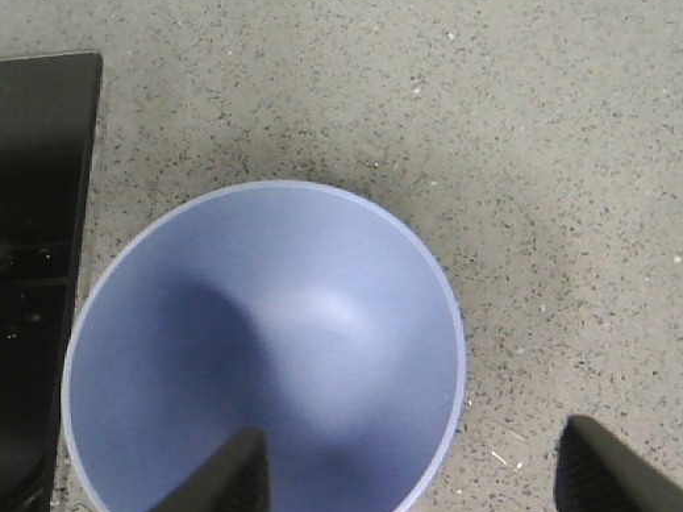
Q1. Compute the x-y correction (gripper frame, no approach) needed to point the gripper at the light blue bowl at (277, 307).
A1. 6.4 centimeters left, 4.3 centimeters down.

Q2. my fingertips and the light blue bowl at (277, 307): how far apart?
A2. ~20.3 centimeters.

